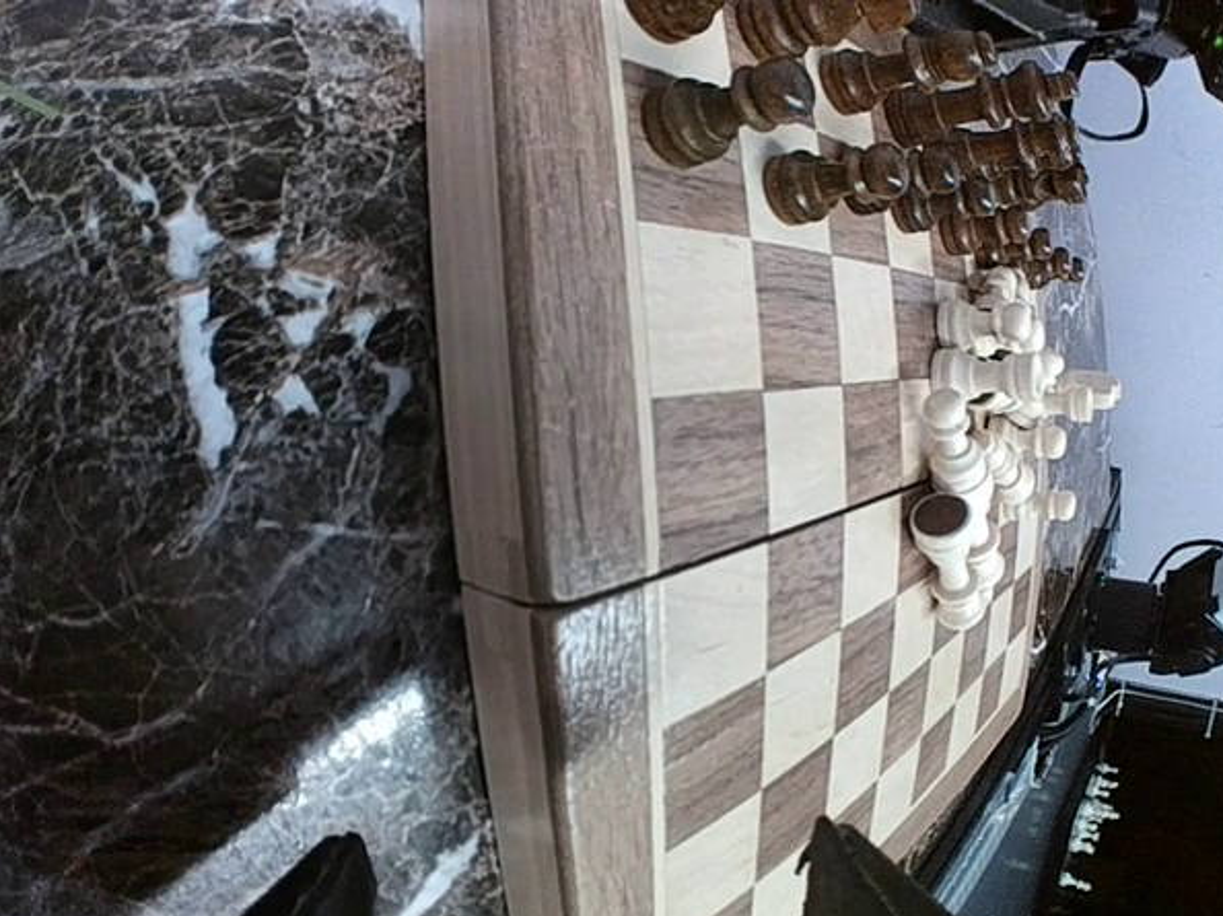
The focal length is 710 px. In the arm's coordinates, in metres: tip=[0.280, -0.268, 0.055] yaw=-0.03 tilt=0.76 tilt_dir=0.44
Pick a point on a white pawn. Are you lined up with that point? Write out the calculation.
White pawn: pixel (1005, 328)
Spot straight below the gripper: (444, 770)
Error right in the image ≈ 0.158 m
Error up in the image ≈ 0.092 m
Image right, in the arm's axes = (cos(yaw), sin(yaw)) = (cos(-0.03), sin(-0.03)) = (1.000, -0.030)
Image up, in the arm's axes = (-sin(yaw), cos(yaw)) = (0.030, 1.000)
Move = error right × image right + error up × image up = 0.158 × (1.000, -0.030) + 0.092 × (0.030, 1.000) = (0.161, 0.087) m
Goal = tip + move = (0.280, -0.268) + (0.161, 0.087) = (0.441, -0.181) m
Length of the move = √(0.161² + 0.087²) = 0.183 m
Lined up (within 0.02 m)? 0.183 ≥ 0.02, so no
